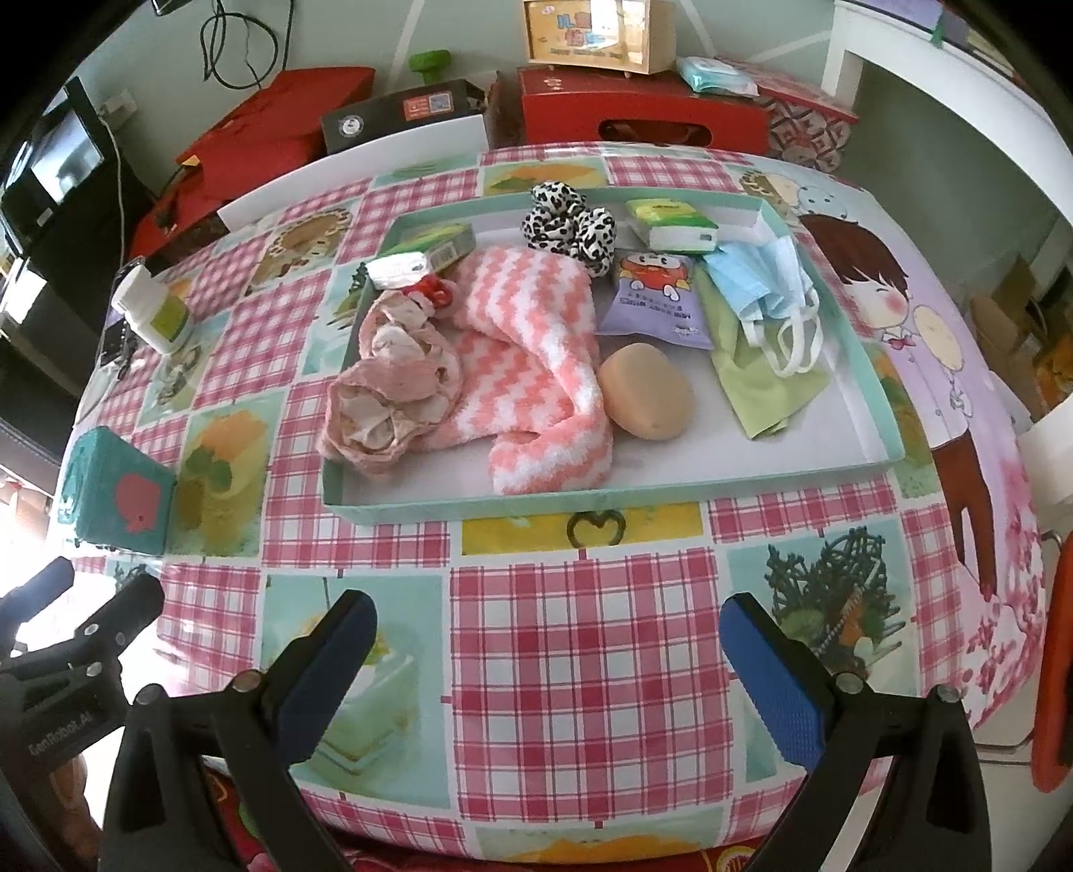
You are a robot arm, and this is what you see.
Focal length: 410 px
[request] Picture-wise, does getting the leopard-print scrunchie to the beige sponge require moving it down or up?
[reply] down
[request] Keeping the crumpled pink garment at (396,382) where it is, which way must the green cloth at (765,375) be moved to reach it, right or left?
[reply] left
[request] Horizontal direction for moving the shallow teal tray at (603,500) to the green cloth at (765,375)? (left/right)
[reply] right
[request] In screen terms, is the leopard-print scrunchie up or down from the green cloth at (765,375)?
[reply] up
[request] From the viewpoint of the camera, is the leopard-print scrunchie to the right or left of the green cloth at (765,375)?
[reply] left
